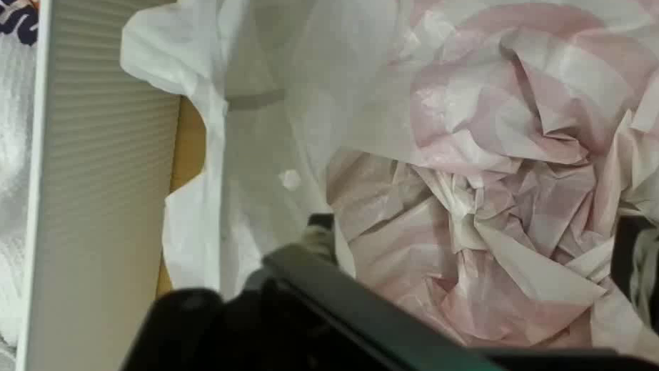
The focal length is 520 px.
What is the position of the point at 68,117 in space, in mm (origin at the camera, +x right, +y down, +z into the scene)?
(-138, -37, 292)

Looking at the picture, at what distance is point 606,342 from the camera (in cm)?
33.2

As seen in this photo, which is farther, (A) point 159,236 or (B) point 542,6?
(A) point 159,236

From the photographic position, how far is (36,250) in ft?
0.95

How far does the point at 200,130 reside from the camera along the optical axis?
416 millimetres

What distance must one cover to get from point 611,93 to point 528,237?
0.11 meters

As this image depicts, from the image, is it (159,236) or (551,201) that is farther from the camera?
(159,236)

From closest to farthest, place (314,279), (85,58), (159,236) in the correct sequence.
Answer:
(314,279)
(85,58)
(159,236)

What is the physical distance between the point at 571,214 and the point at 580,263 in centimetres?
3.3

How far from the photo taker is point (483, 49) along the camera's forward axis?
0.35 m

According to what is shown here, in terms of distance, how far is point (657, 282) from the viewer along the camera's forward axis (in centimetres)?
13.2

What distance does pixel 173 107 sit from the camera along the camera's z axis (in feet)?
1.32

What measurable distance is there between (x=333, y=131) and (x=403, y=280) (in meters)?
0.13

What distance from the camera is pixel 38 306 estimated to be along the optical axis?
0.30 m

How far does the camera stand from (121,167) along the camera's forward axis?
35.1cm

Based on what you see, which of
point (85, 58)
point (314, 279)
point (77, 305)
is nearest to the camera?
point (314, 279)

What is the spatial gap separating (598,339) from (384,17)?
10.02 inches

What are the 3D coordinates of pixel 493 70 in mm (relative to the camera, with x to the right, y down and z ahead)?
(111, -78, 342)

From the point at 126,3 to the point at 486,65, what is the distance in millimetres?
229

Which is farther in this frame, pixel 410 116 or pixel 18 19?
pixel 18 19

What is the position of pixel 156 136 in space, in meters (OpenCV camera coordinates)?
(-0.123, -0.036, 0.389)

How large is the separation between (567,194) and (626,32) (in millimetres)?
110

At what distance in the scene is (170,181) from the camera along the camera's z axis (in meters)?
0.43
